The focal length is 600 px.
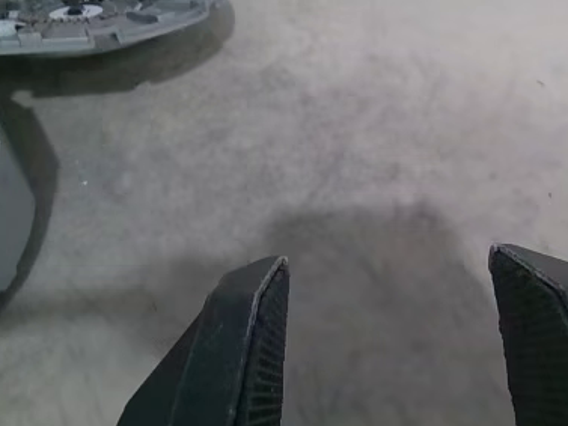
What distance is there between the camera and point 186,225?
0.15 meters

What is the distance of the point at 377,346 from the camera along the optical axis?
126 millimetres

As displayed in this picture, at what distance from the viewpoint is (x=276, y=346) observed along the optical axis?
0.09 m

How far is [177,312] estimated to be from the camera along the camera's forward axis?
0.447 ft

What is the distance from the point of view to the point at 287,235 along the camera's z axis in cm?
14.8

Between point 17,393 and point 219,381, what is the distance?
80 mm

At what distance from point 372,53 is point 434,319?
0.10 metres

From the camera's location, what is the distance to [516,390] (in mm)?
85

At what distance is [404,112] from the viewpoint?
6.88 inches

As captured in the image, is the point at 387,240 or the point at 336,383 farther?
the point at 387,240

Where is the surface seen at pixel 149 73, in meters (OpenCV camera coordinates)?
(-0.042, -0.044, 0.192)

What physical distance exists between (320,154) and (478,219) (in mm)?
46

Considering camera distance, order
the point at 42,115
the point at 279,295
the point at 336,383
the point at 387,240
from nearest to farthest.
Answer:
the point at 279,295, the point at 336,383, the point at 387,240, the point at 42,115

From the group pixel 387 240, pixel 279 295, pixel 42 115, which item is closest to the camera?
pixel 279 295

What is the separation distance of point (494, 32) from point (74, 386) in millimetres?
164

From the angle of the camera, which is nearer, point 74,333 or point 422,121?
point 74,333

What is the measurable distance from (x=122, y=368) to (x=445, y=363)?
0.07 metres

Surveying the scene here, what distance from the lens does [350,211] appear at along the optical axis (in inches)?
5.99

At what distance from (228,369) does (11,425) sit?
78 millimetres

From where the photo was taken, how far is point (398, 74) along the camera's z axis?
0.18 m

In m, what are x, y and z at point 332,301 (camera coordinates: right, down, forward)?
(0.011, 0.020, 0.135)

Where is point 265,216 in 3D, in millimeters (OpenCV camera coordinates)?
(-4, 1, 153)

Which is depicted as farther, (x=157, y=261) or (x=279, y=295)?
(x=157, y=261)
